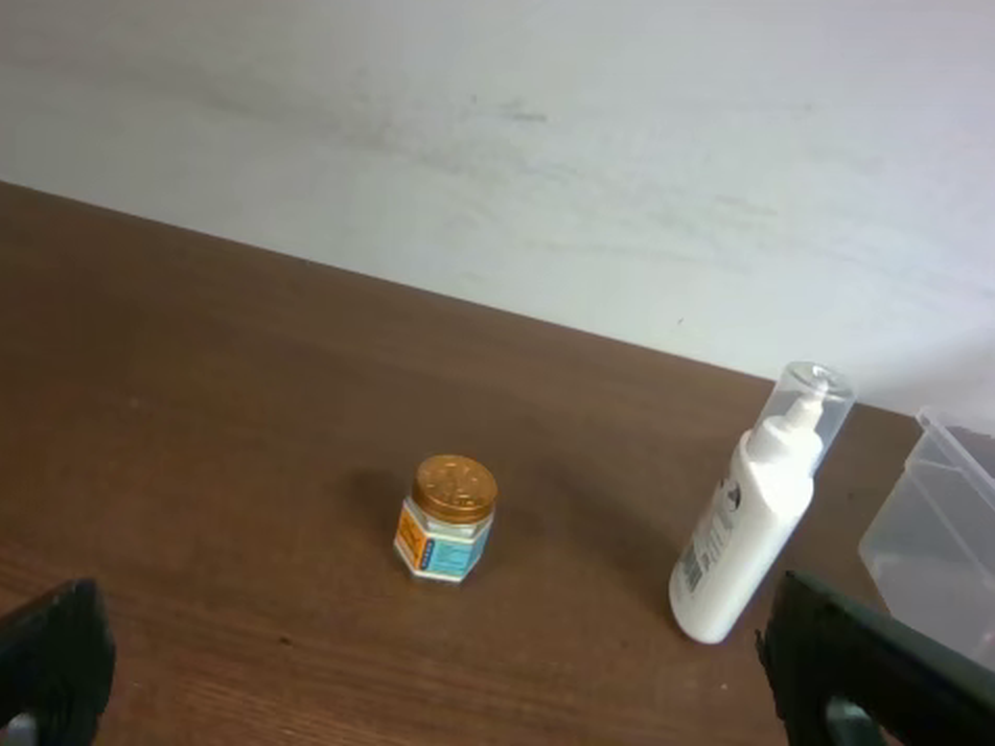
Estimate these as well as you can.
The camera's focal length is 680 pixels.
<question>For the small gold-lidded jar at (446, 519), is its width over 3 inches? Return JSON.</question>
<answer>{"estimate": false}</answer>
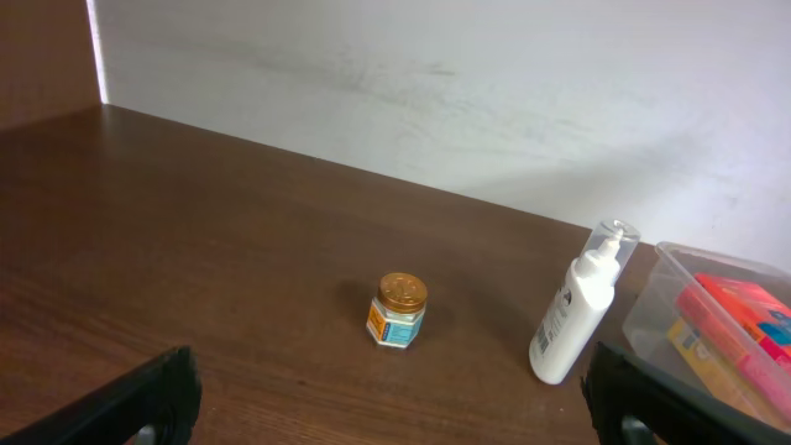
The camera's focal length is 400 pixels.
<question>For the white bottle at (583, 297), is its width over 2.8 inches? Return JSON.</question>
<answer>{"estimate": false}</answer>
